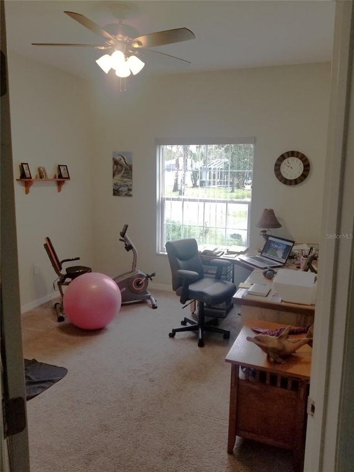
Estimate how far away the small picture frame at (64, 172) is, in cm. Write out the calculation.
Edge pixels: (63, 164), (63, 179)
Real size: about 18.3 cm
Size in the image = 179 - 164 = 15 px
Focal length: about 360 px
Depth = focal length * real size / size in the image = 360 * 18.3 / 15 = 439.2 cm
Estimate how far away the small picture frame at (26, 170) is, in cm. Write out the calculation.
Edge pixels: (25, 162), (25, 179)
Real size: about 17.8 cm
Size in the image = 179 - 162 = 17 px
Depth = focal length * real size / size in the image = 360 * 17.8 / 17 = 376.9 cm
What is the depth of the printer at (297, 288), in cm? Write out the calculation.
Edge pixels: (272, 286), (316, 286)
Real size: about 29.3 cm
Size in the image = 316 - 272 = 44 px
Depth = focal length * real size / size in the image = 360 * 29.3 / 44 = 239.7 cm
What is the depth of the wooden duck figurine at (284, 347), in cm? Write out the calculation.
Edge pixels: (247, 337), (312, 340)
Real size: about 35.3 cm
Size in the image = sqrt((312 - 247)^2 + (340 - 337)^2) = 65 px
Depth = focal length * real size / size in the image = 360 * 35.3 / 65 = 195.5 cm
